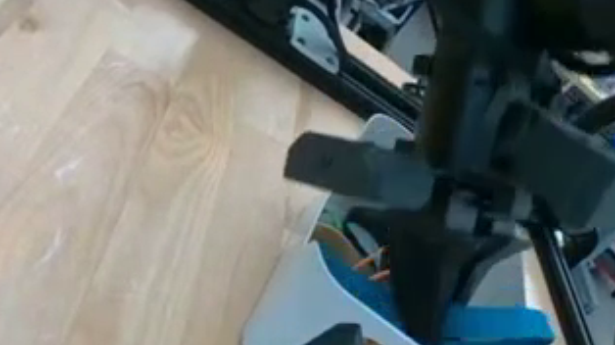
<question>How far does point (537, 147) lie from the point of view of this shot?</question>
<answer>257 mm</answer>
<question>Say which is more distant from the camera: point (316, 53) or point (541, 155).</question>
<answer>point (316, 53)</answer>
<question>In this image, is point (134, 232) over 170 mm away from the camera? Answer yes or no.</question>
<answer>yes</answer>
<question>If I'm looking through this camera, how far away is point (234, 42)?</question>
<answer>561 mm</answer>
<question>Can you tell me which is farther away, point (87, 8) or point (333, 28)?</question>
<answer>point (333, 28)</answer>
